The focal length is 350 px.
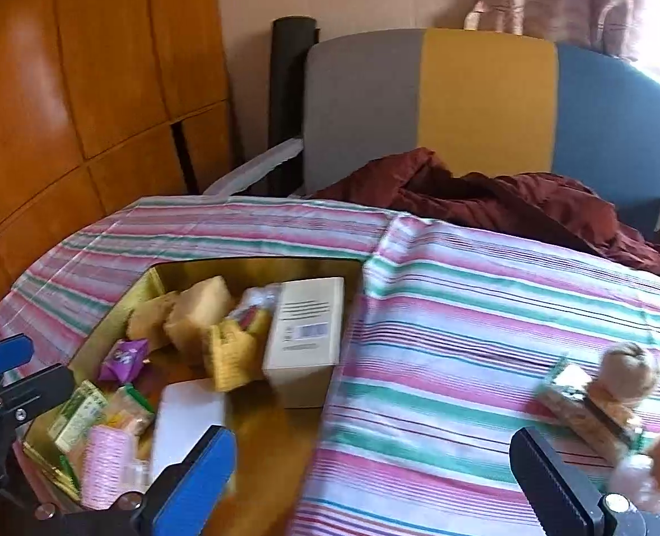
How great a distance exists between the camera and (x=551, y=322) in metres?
0.297

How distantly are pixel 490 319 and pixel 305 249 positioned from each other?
0.251 m

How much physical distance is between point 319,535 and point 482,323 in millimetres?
240

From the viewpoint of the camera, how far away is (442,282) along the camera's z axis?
364mm

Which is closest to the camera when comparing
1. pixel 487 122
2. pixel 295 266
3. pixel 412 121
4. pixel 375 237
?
pixel 295 266

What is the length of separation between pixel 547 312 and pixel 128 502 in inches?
14.74

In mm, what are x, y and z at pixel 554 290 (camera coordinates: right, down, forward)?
(255, 17, 335)

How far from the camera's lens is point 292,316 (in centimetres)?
26.8

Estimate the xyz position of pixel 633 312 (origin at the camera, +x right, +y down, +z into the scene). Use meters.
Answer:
(0.355, 0.035, 0.289)

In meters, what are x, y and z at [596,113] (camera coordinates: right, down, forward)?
(0.680, -0.461, 0.653)

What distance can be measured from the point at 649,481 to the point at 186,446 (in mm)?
327

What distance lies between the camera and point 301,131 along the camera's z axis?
110.1 cm

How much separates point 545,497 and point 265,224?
52.1cm

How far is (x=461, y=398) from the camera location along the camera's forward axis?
0.794ft

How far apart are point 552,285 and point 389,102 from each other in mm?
772

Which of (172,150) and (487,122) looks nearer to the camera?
(487,122)

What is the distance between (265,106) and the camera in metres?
1.389

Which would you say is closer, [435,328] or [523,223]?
[435,328]

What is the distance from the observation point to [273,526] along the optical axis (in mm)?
179

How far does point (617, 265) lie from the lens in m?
0.364

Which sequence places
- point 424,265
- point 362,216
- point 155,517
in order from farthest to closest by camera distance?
point 362,216 > point 424,265 > point 155,517

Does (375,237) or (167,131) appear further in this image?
(167,131)

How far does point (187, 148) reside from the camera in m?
1.220
